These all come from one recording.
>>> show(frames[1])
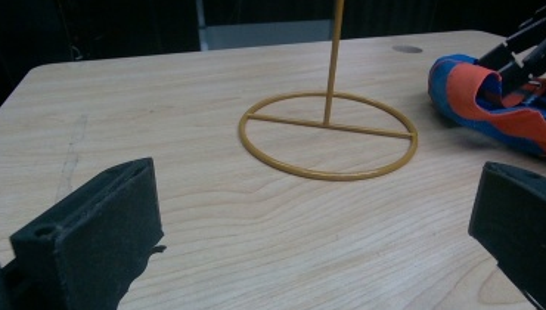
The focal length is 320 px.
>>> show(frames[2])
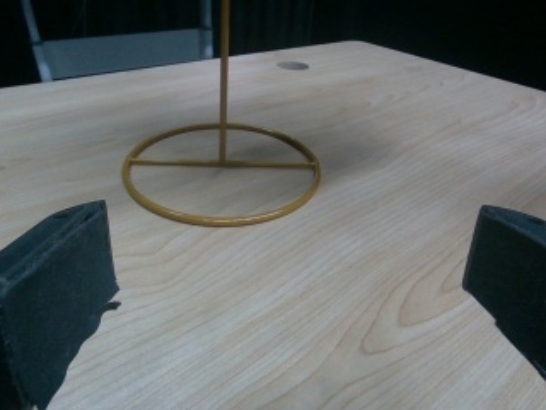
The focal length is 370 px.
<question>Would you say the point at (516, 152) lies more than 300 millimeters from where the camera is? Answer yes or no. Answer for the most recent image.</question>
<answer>Yes.</answer>
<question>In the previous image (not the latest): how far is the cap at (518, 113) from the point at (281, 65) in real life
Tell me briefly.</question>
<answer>About 297 millimeters, straight-line.</answer>
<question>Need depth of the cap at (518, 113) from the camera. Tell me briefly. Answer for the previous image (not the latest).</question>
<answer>238 millimeters, roughly.</answer>
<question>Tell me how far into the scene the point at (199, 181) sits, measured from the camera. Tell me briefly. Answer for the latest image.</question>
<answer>Roughly 287 millimeters from the viewpoint.</answer>
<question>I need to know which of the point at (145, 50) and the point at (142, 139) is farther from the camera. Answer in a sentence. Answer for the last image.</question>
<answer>My answer is the point at (145, 50).</answer>
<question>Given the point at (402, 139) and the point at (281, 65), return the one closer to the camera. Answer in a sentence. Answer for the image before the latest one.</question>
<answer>The closer one is the point at (402, 139).</answer>
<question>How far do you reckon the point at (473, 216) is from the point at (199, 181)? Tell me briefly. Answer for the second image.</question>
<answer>Around 206 millimeters.</answer>
